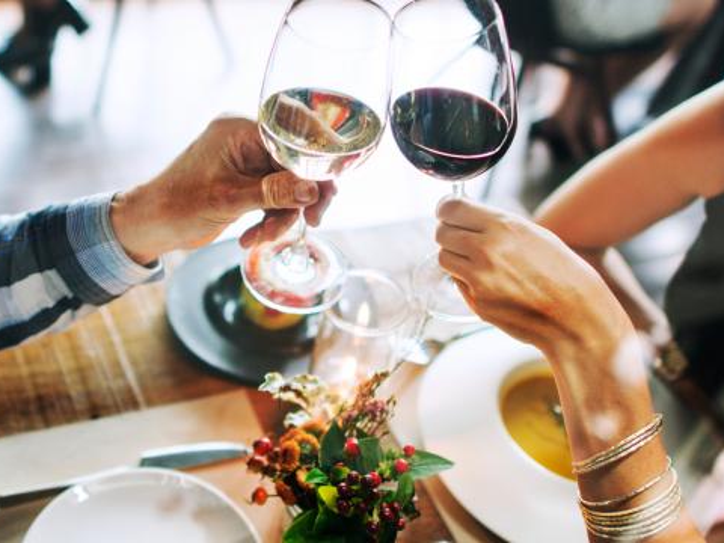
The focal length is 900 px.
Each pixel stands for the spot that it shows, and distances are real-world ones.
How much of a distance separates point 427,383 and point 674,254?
57.5 inches

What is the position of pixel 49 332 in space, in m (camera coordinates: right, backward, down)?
(-0.37, -1.04, 0.07)

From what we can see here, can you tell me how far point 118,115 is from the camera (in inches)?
98.3

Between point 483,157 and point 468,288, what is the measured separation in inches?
5.9

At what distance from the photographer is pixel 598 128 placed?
267cm

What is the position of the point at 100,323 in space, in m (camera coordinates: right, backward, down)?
(-0.32, -1.09, 0.06)

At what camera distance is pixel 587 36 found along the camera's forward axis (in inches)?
88.5

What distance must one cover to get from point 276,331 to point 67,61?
1.91 m

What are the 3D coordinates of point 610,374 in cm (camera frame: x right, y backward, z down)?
(24, -89, 10)

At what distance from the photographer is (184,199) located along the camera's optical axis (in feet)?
3.49

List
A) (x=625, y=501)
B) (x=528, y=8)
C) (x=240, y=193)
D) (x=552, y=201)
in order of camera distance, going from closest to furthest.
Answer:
(x=625, y=501) < (x=240, y=193) < (x=552, y=201) < (x=528, y=8)

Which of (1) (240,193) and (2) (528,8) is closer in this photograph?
(1) (240,193)

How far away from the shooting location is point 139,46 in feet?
9.26

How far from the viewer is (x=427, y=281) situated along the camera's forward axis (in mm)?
1175

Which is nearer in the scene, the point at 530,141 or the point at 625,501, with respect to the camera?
the point at 625,501

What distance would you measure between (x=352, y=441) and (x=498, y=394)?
321 mm

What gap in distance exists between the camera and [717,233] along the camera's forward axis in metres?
1.45

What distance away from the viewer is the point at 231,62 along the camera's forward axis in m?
2.80

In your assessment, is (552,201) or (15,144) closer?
(552,201)

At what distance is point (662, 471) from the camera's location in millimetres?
898

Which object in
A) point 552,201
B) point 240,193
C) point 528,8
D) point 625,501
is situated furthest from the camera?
point 528,8

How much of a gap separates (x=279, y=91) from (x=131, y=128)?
1.73m

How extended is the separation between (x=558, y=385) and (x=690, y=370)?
53 centimetres
